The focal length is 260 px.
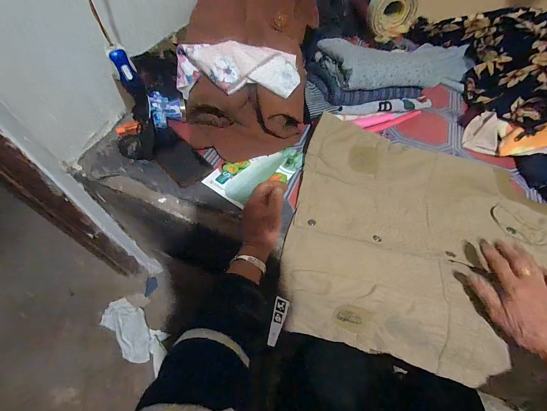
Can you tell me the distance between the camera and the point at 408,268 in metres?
0.426

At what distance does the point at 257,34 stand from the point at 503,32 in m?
0.777

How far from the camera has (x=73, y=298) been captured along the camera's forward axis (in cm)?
92.3

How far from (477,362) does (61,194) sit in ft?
2.738

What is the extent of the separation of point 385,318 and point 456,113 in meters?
0.624

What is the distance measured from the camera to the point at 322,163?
0.535m

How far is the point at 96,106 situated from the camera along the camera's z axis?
0.533 meters

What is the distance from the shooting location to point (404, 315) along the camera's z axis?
40.3 centimetres

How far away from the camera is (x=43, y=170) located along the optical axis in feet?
1.718

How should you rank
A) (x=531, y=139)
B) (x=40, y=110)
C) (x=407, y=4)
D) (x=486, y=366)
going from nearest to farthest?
1. (x=486, y=366)
2. (x=40, y=110)
3. (x=531, y=139)
4. (x=407, y=4)

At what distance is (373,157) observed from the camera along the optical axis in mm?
549

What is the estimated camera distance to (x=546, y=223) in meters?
0.485

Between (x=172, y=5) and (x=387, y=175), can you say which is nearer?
(x=387, y=175)

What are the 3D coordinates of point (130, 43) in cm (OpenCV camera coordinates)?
(-32.9, -37.4, 60.5)

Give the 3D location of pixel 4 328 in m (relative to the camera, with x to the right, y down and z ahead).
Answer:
(-0.809, 0.369, 0.789)

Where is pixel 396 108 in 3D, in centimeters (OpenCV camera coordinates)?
(30.4, -23.9, 65.0)

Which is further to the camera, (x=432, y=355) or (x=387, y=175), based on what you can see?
(x=387, y=175)

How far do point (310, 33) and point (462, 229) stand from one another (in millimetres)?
582

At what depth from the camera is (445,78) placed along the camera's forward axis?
0.806 meters

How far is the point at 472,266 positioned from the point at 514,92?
549mm

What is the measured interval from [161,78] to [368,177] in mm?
492

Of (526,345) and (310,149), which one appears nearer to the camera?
(526,345)

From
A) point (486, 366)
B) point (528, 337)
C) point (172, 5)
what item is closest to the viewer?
point (528, 337)
